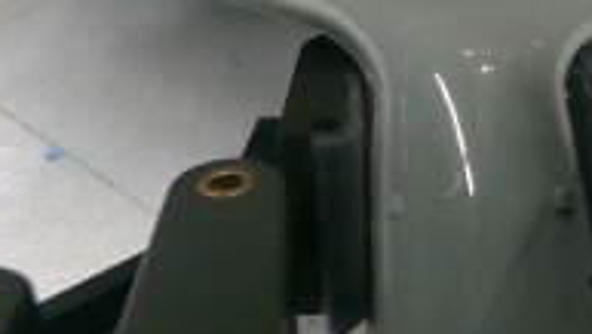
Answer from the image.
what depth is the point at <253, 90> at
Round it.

12 cm or so.

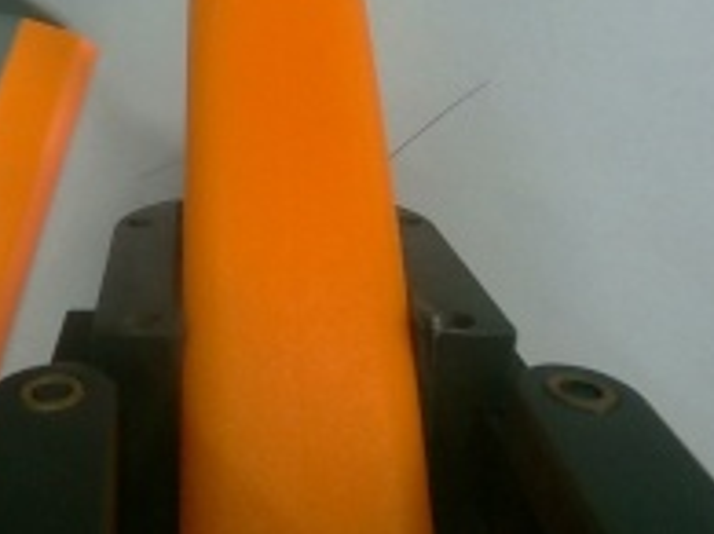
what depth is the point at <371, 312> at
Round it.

8 cm or so.

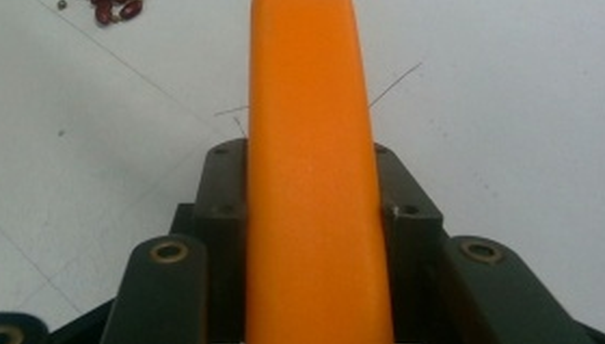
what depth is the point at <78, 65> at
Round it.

22 cm or so.

